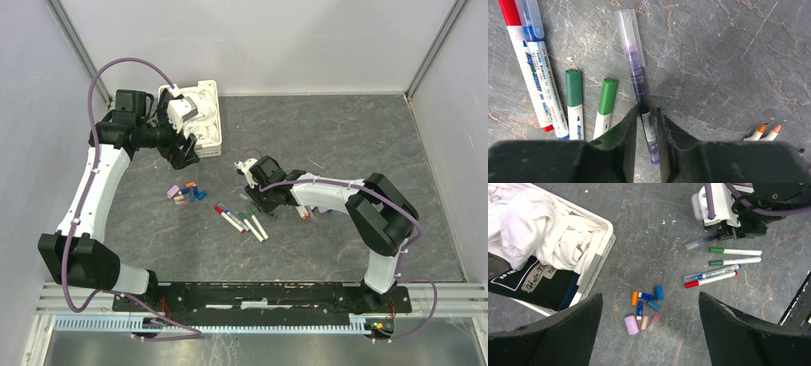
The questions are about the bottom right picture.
what is distance of the white slotted basket at (602, 247) to the camera
about 305 millimeters

What is the true 3D distance from the spot at pixel (521, 336) to the white slotted basket at (602, 247)?
about 262 millimeters

Which lies at the greater depth: the spot at pixel (712, 299) or the spot at pixel (673, 252)?
the spot at pixel (673, 252)

Give the depth of the spot at pixel (573, 280) relative to the camera.
about 317 millimeters

Please report the distance between the lens and the spot at pixel (529, 235).
about 253 millimeters

Depth-wise, the spot at pixel (645, 208) or the spot at pixel (521, 336): which comes first?
the spot at pixel (521, 336)

